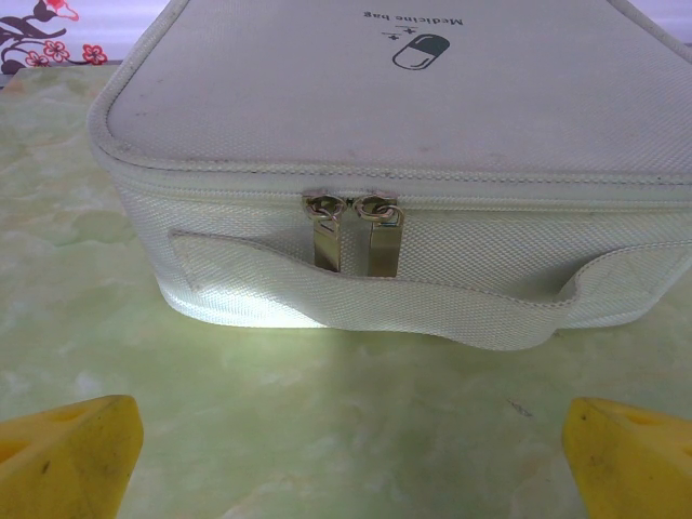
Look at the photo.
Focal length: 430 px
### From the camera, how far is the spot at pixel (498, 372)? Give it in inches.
7.2 inches

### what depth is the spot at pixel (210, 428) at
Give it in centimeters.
16.3 centimeters

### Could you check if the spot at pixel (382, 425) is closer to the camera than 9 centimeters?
nope

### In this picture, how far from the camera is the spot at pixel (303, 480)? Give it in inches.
6.0 inches

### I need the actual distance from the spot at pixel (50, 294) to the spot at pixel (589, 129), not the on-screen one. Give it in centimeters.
24.3 centimeters

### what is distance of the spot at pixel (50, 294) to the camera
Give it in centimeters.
20.3 centimeters

